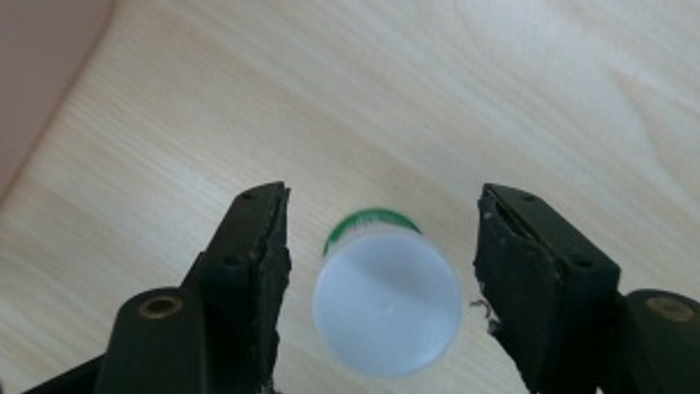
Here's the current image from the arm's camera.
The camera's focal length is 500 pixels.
- point (113, 188) camera range (m): 0.19
- lens-to-point (290, 356) distance (m): 0.19
- sensor-to-point (138, 83) distance (m): 0.18
- point (143, 12) depth from viewpoint (m): 0.18
- distance camera to point (53, 369) (m): 0.19
- point (515, 150) distance from viewpoint (m): 0.18
